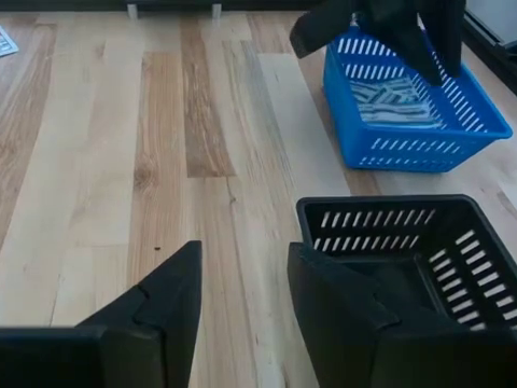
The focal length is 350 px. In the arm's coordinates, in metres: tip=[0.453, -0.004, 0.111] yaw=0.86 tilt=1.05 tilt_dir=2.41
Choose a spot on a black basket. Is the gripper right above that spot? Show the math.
Black basket: at (395, 259)
Where the gripper would land: (222, 359)
Offset right in the picture ≈ 0.122 m
Offset up in the picture ≈ 0.065 m
Picture right, in the arm's axes = (cos(yaw), sin(yaw)) = (cos(0.86), sin(0.86)) = (0.652, 0.758)
Picture up, in the arm's axes = (-sin(yaw), cos(yaw)) = (-0.758, 0.652)
Move = offset right × picture right + offset up × picture up = 0.122 × (0.652, 0.758) + 0.065 × (-0.758, 0.652) = (0.030, 0.135) m
Goal = tip + move = (0.453, -0.004) + (0.030, 0.135) = (0.483, 0.131) m
Distance to move = √(0.030² + 0.135²) = 0.138 m
Lined up (within 0.02 m)? 0.138 ≥ 0.02, so no
